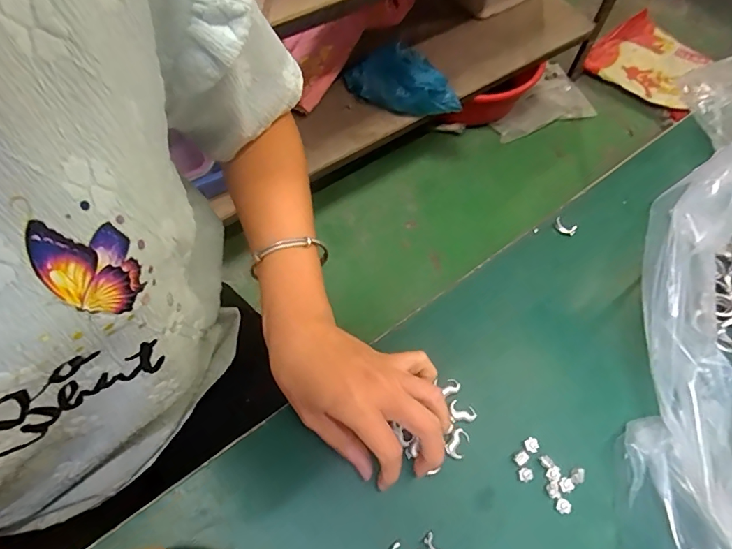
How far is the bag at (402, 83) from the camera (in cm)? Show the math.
Endpoints: (358, 62), (460, 110)
Physical size ≈ 28.6 cm
Size in pixels = √((460 - 358)² + (110 - 62)²) = 113 px
Focal length ≈ 450 px
Depth = focal length · physical size / size in pixels = 450 · 28.6 / 113 = 113.9 cm
